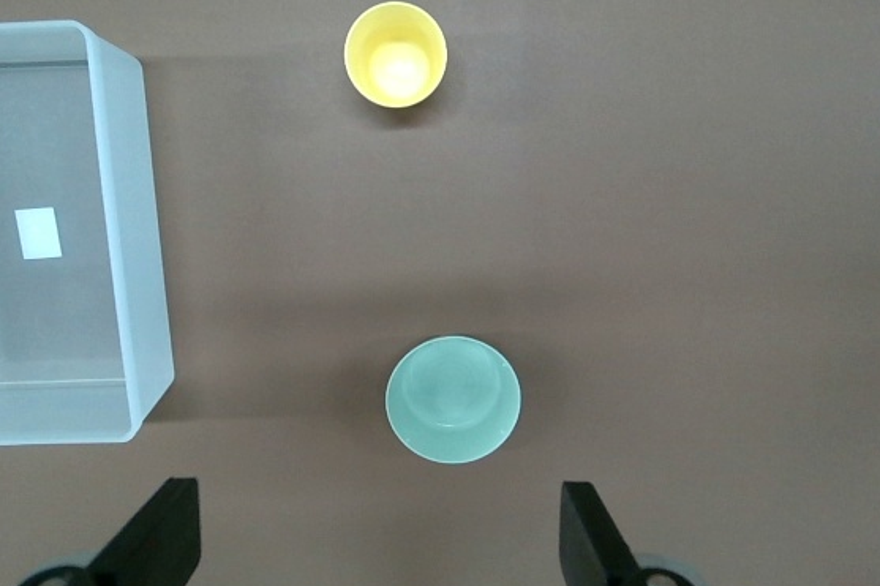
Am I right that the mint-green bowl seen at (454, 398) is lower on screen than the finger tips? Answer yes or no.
No.

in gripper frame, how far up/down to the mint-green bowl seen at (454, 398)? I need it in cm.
down 11.0

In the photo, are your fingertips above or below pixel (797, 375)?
Below.

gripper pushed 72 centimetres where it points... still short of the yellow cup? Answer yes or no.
No.

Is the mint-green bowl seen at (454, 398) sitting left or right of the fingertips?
right

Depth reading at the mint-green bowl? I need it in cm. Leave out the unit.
59.3

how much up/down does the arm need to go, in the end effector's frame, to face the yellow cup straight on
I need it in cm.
up 21.1

